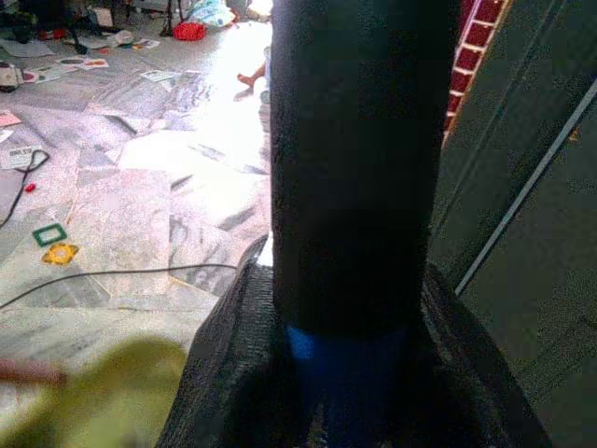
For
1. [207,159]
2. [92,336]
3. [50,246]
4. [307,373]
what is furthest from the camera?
[207,159]

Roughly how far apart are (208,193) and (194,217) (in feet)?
0.439

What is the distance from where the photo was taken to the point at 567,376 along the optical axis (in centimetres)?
46.9

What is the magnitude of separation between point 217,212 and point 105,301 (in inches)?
17.50

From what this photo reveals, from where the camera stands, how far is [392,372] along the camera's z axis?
0.063m

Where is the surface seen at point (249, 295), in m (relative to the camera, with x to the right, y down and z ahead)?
(-0.008, 0.013, 0.065)

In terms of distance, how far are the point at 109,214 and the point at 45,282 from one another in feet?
0.933

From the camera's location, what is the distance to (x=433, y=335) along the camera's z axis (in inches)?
2.38

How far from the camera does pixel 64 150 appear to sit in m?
1.393

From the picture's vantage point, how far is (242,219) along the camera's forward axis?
1.249m

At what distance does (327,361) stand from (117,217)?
1.249 meters

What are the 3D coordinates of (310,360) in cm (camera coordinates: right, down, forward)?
(0.2, 2.3, 6.1)

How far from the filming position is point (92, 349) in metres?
0.850

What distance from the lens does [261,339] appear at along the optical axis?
5.8 cm

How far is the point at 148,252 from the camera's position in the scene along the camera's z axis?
3.559 feet

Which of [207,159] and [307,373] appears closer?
[307,373]

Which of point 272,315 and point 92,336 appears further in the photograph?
point 92,336

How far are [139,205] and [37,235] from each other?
0.286 m

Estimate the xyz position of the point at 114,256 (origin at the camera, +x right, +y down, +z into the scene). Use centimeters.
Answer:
(-51.1, 10.5, 105.4)

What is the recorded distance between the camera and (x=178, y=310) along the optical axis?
0.956 metres

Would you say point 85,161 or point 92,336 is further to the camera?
point 85,161

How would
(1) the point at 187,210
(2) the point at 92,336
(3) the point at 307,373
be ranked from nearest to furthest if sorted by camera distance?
(3) the point at 307,373 → (2) the point at 92,336 → (1) the point at 187,210
